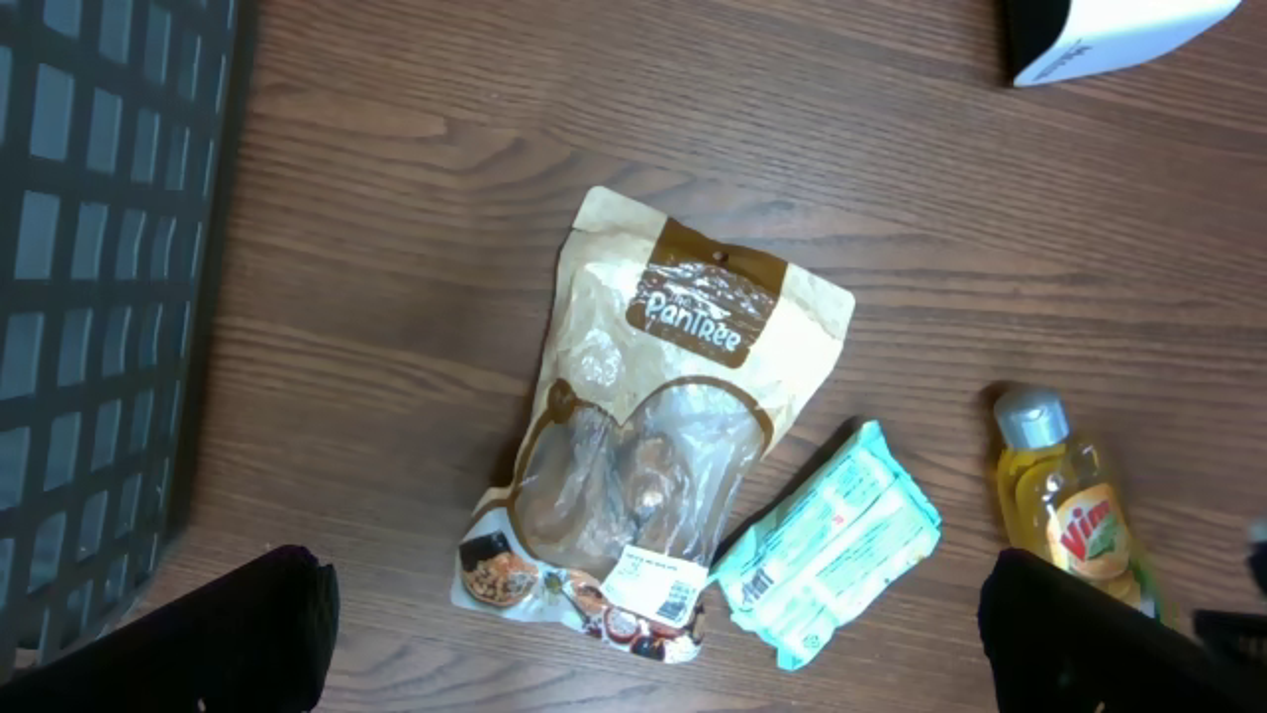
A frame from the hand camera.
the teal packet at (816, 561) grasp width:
8 centimeters
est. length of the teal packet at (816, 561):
12 centimeters
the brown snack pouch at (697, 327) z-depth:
33 centimeters
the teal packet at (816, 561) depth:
34 centimeters
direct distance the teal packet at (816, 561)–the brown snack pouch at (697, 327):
14 centimeters
